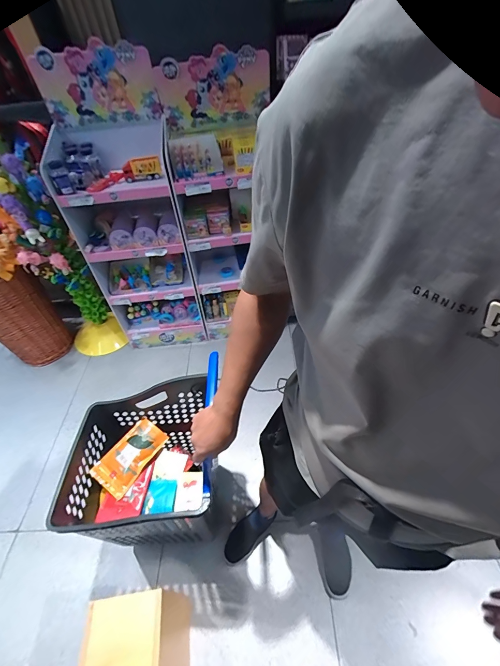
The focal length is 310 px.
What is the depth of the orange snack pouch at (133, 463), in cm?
103.6
